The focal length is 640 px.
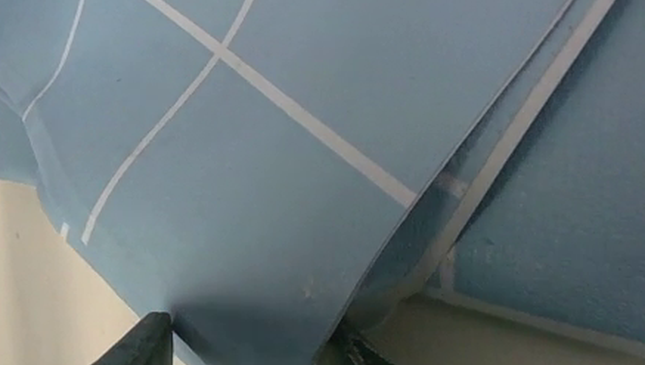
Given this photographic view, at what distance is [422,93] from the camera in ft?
0.405

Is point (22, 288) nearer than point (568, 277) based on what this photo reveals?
No

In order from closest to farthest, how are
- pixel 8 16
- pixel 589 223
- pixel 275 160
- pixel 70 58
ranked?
pixel 589 223 < pixel 275 160 < pixel 70 58 < pixel 8 16

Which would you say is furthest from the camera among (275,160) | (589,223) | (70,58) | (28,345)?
(28,345)

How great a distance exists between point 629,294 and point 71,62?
179mm

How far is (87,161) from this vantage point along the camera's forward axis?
0.189 metres

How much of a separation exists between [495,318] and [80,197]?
4.86 inches

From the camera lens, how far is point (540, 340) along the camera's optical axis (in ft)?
0.384

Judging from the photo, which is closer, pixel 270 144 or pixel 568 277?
pixel 568 277

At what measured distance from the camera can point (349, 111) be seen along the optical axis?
5.28 inches

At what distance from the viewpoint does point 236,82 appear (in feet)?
0.517

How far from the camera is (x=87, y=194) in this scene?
183 millimetres

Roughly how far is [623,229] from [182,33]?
118 mm

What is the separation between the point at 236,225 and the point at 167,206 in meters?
0.025

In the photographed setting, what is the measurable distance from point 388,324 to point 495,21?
64mm

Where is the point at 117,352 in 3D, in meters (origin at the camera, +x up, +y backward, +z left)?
(-0.030, -0.108, 0.037)

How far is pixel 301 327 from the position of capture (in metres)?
0.138

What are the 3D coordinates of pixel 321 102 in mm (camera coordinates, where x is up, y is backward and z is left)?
(17, -140, 1)

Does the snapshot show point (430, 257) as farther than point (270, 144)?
No

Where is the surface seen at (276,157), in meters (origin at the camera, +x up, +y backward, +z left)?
(0.005, -0.147, 0.011)

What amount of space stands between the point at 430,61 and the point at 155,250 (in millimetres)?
84

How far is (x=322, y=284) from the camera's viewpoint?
135mm

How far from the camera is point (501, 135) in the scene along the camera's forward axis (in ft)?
0.374
